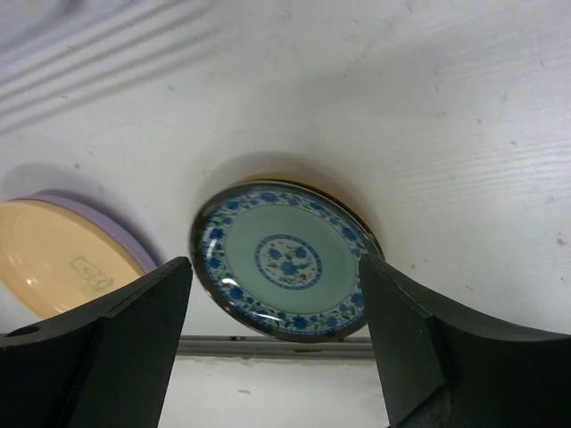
> Along the viewing direction, how far away is the teal plate at (283, 259)? Report lengths in mm.
about 268 mm
> Along the viewing direction, how far away is pixel (152, 328)? Report lengths in mm.
about 106 mm
> Along the viewing direction, how far away is pixel (87, 366)? Report lengths in mm.
about 73 mm
> Along the viewing direction, how far away is pixel (507, 29)? Report lengths in mm.
about 166 mm
> Along the viewing direction, how far away is pixel (143, 165)? Report lengths in mm.
about 276 mm
> Along the viewing direction, how far away is pixel (418, 238)? Report lengths in mm.
about 238 mm
> What is the distance between the camera and pixel (335, 131)? Report lengths in mm.
about 216 mm
> Pixel (477, 316): less than 40 mm from camera? Answer yes or no.
no
